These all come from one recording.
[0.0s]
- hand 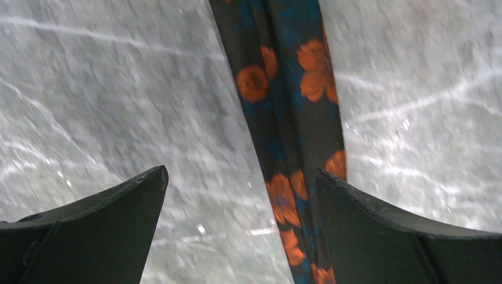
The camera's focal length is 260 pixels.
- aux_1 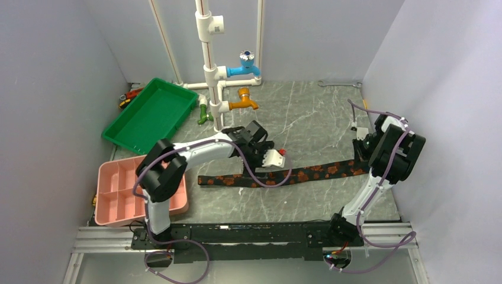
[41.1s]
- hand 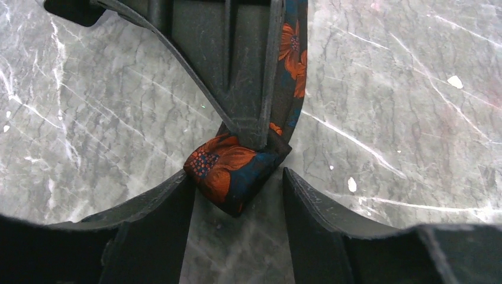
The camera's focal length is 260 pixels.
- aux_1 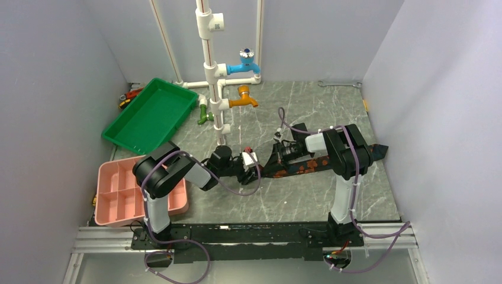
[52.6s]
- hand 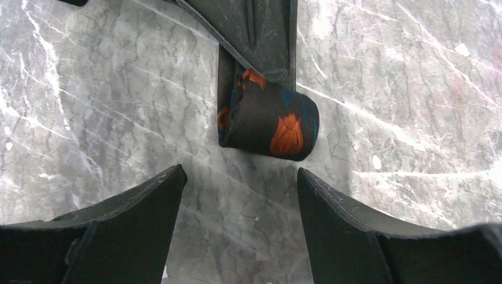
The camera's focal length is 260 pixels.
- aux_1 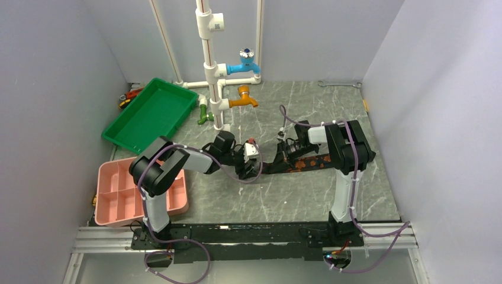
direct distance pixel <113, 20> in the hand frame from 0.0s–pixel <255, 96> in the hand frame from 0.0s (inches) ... 4.3
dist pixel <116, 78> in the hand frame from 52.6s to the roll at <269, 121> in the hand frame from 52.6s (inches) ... 4.4
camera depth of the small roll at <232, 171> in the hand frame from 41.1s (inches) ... 4.9
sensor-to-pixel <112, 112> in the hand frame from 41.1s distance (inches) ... 6.8
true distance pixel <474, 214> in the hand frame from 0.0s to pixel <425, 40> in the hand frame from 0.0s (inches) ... 5.1
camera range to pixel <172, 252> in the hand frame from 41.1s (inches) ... 4.1
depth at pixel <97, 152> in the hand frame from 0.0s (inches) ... 8.1
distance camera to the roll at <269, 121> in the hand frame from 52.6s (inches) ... 4.9
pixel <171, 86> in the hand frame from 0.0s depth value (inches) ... 7.2
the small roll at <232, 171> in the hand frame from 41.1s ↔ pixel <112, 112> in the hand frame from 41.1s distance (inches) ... 4.0
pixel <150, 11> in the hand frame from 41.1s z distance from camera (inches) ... 4.9
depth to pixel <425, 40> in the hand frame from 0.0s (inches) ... 6.0
